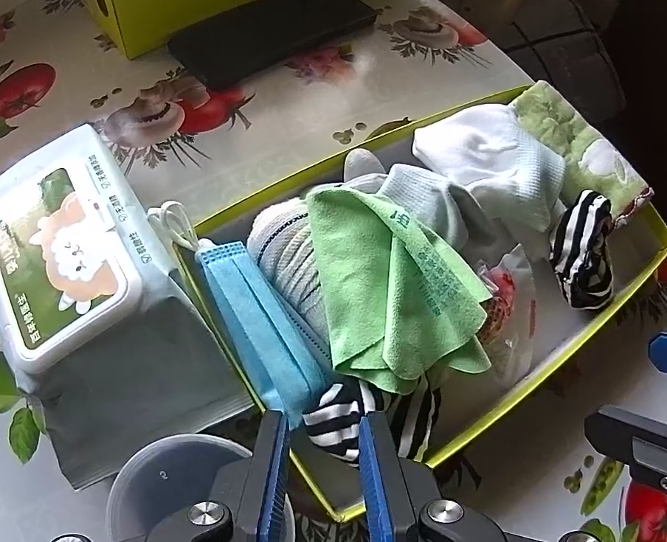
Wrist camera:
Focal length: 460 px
> Does pixel (240, 165) appear deeper in the image than pixel (91, 278)? Reply YES or NO.
YES
> How far away from the viewer does pixel (523, 96) sit (cm)?
26.8 cm
> Please give distance of pixel (91, 278) from pixel (91, 430). [cm]
6.6 cm
> Which is closer: pixel (334, 144), pixel (452, 419)?
pixel (452, 419)
> camera to pixel (91, 430) distance pls
[cm]
16.7 cm
> Looking at this photo, what's the depth of pixel (42, 402) (cm)?
15.2 cm
> How distant is pixel (42, 402) from pixel (523, 96) (cm)?
32.0 cm
